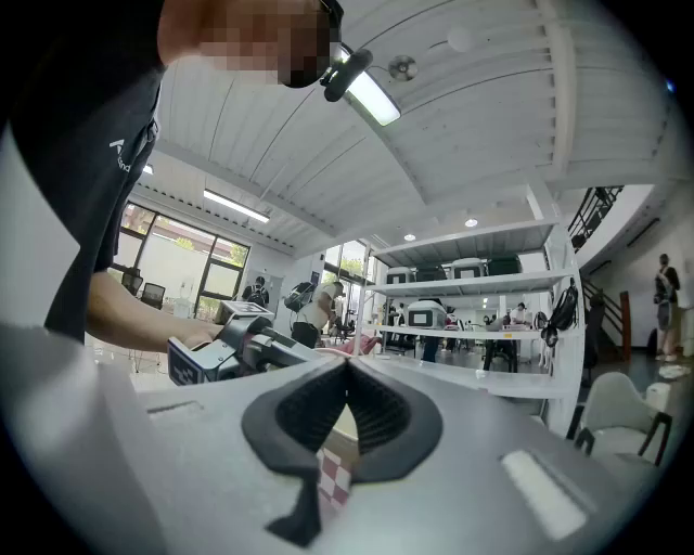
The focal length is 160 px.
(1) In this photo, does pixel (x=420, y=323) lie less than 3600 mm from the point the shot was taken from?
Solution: Yes.
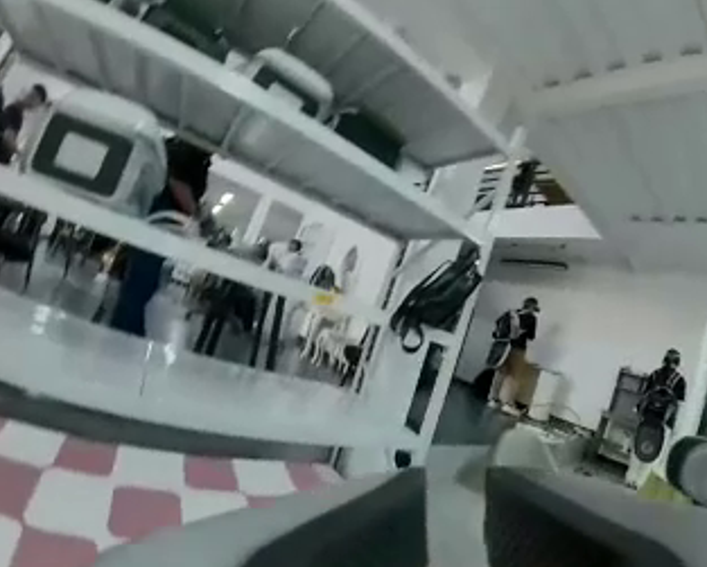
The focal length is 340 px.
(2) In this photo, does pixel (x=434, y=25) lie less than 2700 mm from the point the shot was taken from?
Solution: Yes.
